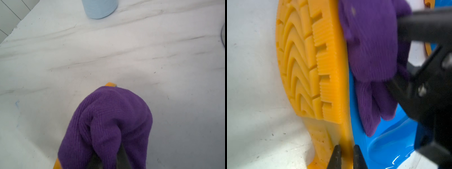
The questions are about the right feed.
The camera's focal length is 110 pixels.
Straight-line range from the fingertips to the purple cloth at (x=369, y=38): 8.4 centimetres.
